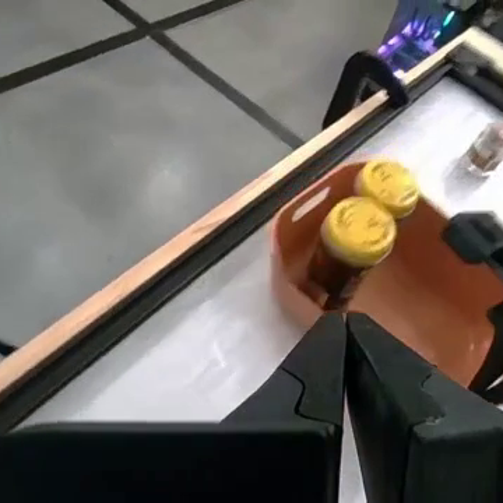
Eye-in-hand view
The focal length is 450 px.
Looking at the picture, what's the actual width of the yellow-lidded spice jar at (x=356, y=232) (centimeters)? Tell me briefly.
Around 4.3 cm across.
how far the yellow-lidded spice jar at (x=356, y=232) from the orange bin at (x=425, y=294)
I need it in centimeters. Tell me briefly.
About 15.0 cm, straight-line.
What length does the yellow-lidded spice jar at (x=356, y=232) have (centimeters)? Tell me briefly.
Approximately 7.6 cm.
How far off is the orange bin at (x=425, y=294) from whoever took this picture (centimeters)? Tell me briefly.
About 42.9 cm from the camera.
